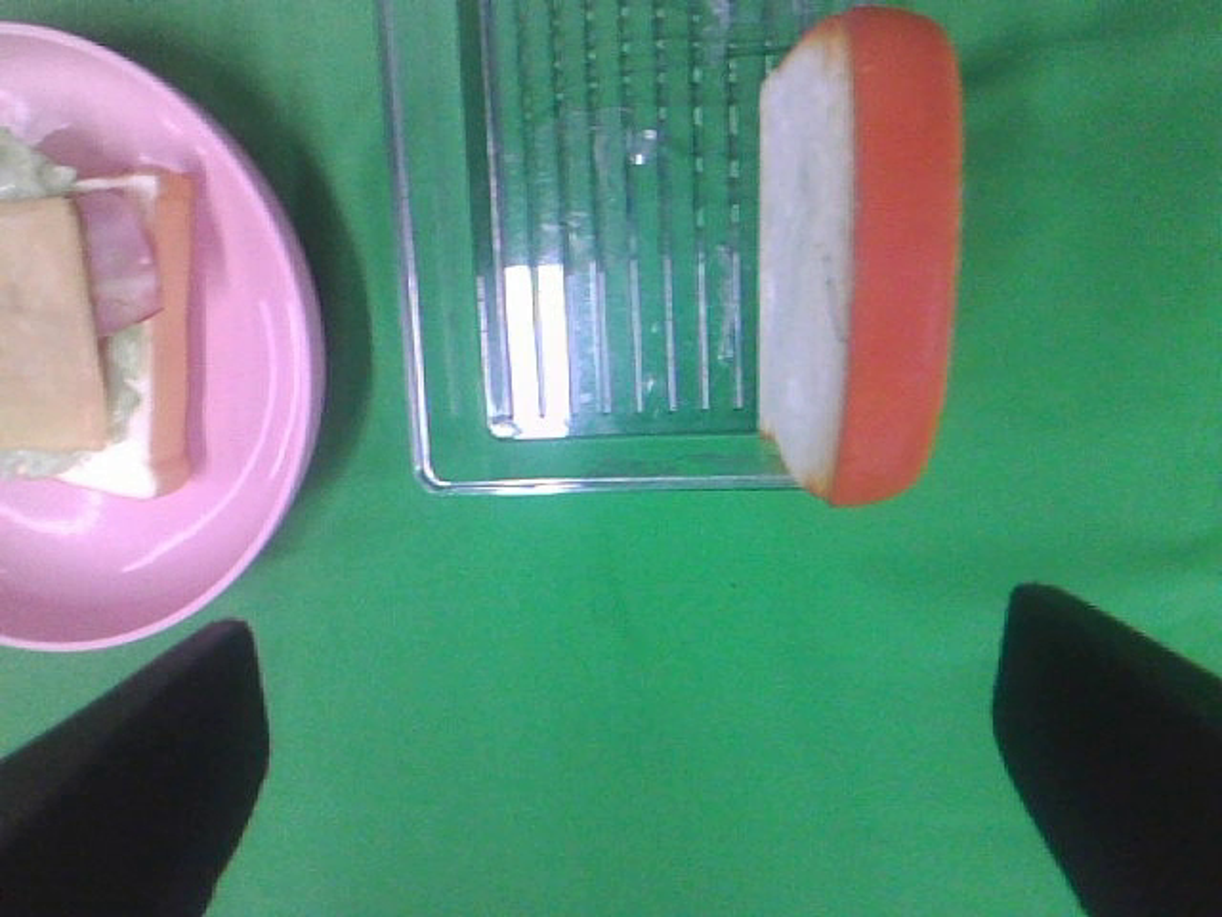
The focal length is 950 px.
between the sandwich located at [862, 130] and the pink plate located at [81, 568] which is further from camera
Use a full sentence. Between the pink plate located at [81, 568] and the sandwich located at [862, 130], the one that lies farther from the camera is the pink plate.
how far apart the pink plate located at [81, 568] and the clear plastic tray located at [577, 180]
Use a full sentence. A straight line from the pink plate located at [81, 568] to the clear plastic tray located at [577, 180] would be 23.2 cm long.
